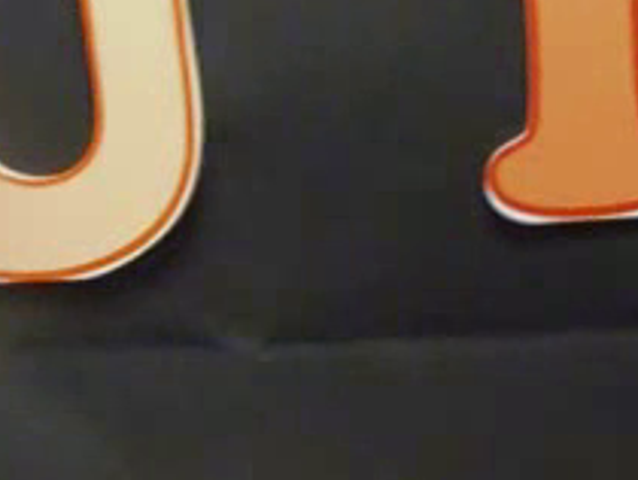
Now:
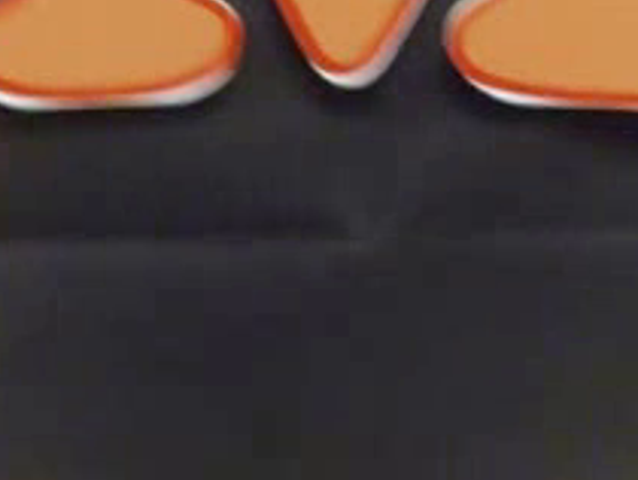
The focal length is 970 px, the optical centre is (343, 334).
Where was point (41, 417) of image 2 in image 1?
[531, 479]
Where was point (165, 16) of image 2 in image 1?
out of view
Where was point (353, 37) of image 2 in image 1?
out of view
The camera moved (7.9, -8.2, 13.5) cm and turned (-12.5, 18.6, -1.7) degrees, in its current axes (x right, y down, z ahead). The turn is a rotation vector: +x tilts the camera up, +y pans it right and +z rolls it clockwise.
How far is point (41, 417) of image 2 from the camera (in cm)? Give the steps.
In image 1: (531, 479)
Lens distortion: too large to triangulate
Depth ≈ 51.0 cm
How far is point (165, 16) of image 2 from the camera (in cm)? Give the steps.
In image 1: out of view, so can't triangulate
Depth ≈ 39.3 cm
